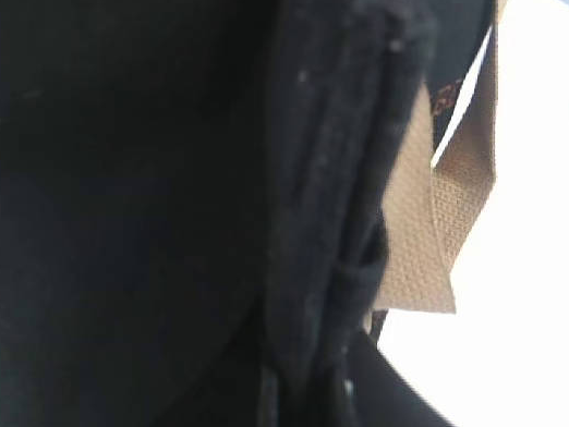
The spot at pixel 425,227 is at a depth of 13.7 cm.
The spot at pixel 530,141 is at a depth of 39.6 cm.
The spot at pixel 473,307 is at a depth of 28.2 cm.
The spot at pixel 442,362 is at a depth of 25.4 cm.
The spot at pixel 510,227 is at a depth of 32.9 cm.
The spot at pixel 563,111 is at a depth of 43.4 cm.
